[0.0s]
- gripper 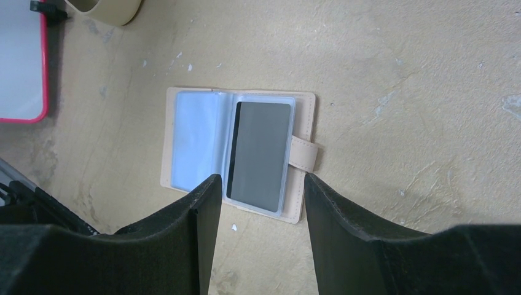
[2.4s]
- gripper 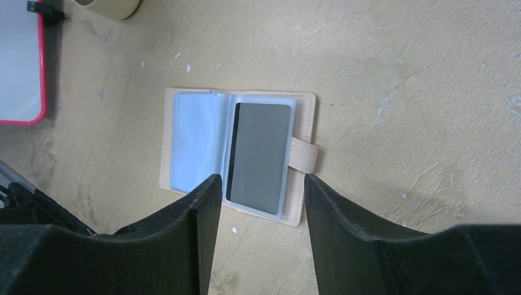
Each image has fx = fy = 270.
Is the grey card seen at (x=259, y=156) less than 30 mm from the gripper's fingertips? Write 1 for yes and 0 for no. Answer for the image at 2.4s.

0

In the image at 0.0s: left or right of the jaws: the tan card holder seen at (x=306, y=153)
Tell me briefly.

For the tan card holder seen at (x=306, y=153), it's right.

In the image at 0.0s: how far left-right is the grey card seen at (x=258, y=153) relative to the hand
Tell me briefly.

Maybe 4 mm to the left.

